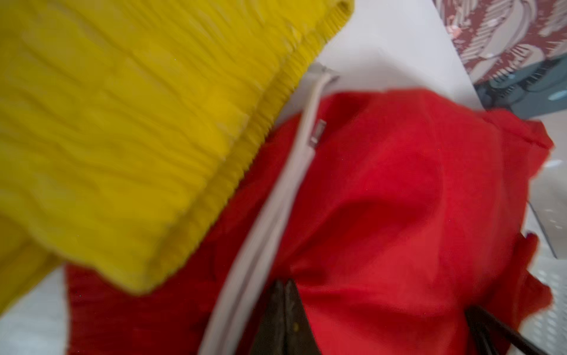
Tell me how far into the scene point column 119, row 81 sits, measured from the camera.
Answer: I'd estimate 49 mm.
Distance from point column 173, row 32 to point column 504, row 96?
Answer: approx 405 mm
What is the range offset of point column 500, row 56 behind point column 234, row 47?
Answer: About 175 mm further away.
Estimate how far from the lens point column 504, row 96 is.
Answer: Around 273 mm.
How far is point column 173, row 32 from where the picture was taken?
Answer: I'd estimate 54 mm.
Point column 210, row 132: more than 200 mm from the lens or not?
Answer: no
